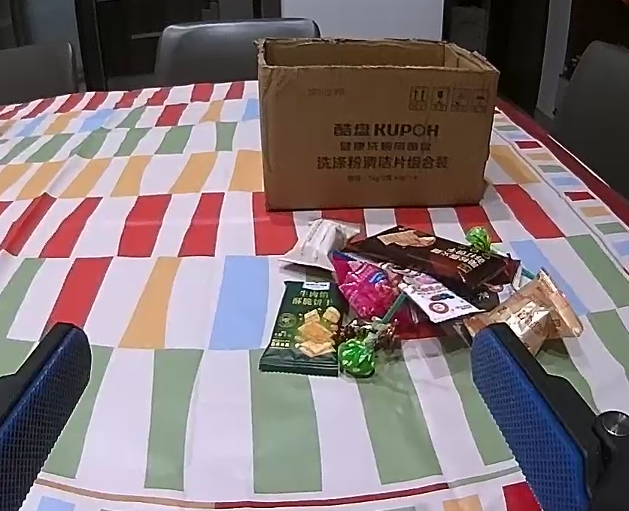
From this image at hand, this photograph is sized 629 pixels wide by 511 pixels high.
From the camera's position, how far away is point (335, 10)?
1.473 m

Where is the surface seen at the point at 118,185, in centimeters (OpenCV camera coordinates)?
(-24.0, -8.2, 52.7)

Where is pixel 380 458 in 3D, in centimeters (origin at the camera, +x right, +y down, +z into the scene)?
(4.1, 12.4, 26.0)

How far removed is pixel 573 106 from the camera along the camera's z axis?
0.925 meters

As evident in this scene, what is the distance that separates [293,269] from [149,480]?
0.223m

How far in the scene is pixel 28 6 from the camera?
4.700 feet

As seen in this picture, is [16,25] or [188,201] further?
[16,25]

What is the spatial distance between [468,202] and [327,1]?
127.3 cm

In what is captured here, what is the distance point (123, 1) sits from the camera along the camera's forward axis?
303.0cm

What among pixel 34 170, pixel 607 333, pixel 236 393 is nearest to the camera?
pixel 236 393

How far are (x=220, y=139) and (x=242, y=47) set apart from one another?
42.7 cm

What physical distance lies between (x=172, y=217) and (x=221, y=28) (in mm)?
660

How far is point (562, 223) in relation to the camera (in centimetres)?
46.7

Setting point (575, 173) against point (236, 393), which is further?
point (575, 173)

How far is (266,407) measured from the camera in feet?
0.955

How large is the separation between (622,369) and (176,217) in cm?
44.4

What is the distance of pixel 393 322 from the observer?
0.321 meters

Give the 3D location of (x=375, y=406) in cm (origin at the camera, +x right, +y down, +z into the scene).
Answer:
(4.0, 10.0, 29.3)

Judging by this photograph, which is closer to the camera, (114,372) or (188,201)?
(114,372)

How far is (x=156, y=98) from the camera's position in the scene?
80.3 cm

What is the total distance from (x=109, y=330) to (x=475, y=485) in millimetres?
284

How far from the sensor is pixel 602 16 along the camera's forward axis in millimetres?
2130

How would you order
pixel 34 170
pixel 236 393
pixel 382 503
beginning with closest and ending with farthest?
1. pixel 382 503
2. pixel 236 393
3. pixel 34 170
